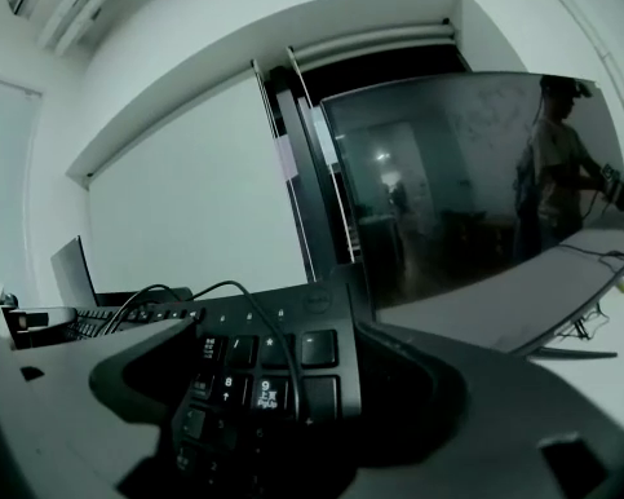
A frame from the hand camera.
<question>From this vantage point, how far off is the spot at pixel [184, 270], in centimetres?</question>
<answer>Approximately 63.5 cm.</answer>
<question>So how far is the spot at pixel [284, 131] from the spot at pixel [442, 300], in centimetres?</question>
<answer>Approximately 67.3 cm.</answer>
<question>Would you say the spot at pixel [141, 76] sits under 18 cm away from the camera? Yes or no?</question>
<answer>No.</answer>
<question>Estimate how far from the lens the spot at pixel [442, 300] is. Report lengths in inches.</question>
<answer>Approximately 7.6 in.</answer>
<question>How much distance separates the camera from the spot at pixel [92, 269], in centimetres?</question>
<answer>Approximately 73.4 cm.</answer>
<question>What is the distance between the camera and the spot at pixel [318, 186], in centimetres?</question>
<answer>Approximately 62.8 cm.</answer>
